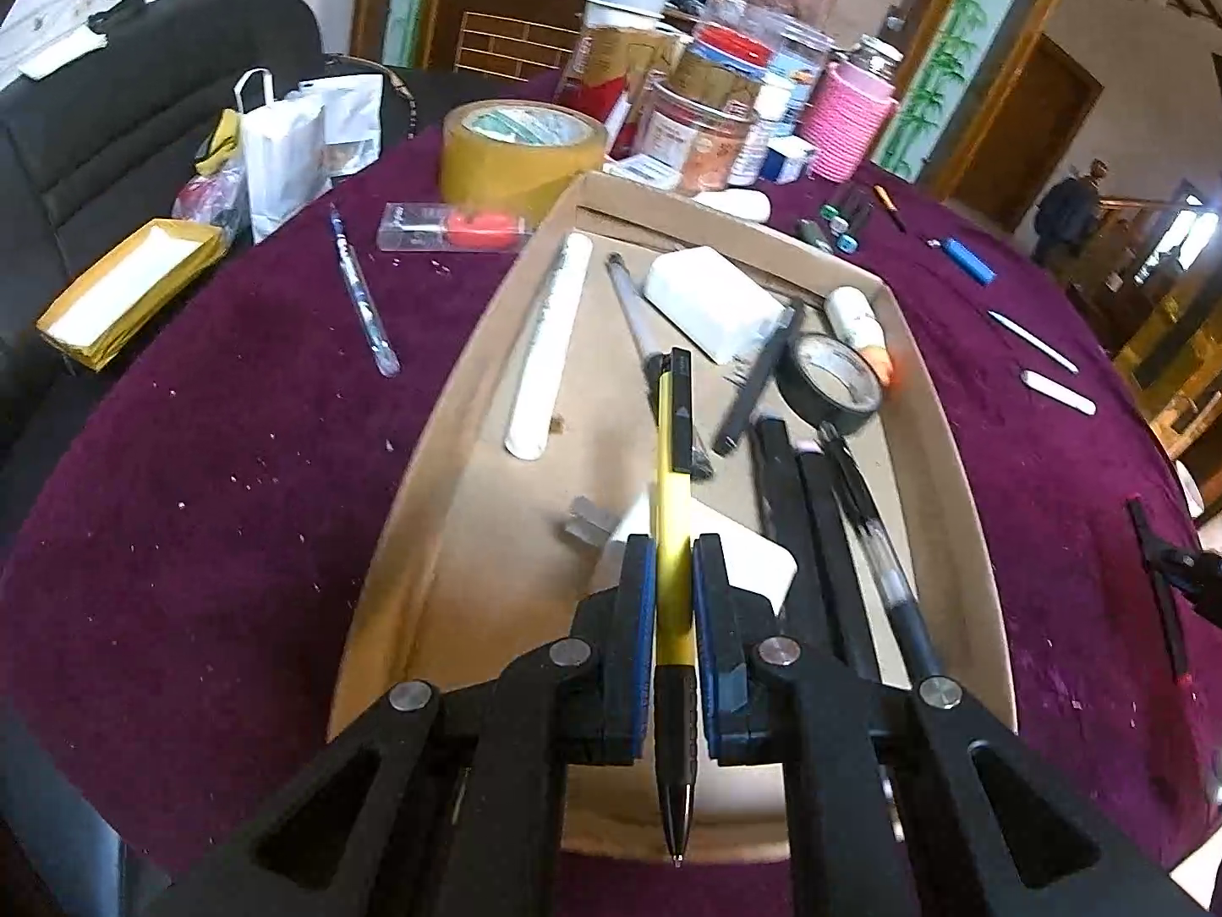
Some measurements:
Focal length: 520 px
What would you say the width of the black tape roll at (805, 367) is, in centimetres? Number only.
5.4

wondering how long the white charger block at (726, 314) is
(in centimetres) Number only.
6.7

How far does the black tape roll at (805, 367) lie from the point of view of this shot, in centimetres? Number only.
27.0

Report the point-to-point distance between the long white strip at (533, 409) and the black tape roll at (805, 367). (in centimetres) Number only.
14.8

